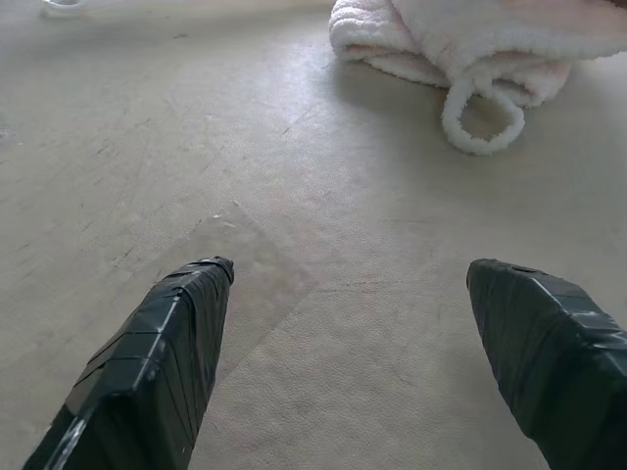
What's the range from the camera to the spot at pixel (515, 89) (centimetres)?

The spot at pixel (515, 89) sits about 17.2 cm away.

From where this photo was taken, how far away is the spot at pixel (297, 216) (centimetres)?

Roughly 13.6 cm from the viewpoint.

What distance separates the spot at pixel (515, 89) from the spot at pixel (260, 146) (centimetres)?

Straight line: 11.8 cm.

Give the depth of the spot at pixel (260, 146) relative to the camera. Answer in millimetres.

It's roughly 163 mm from the lens.

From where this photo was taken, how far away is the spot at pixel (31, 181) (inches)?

It's roughly 6.0 in from the lens.

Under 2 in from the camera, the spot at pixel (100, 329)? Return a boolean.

False

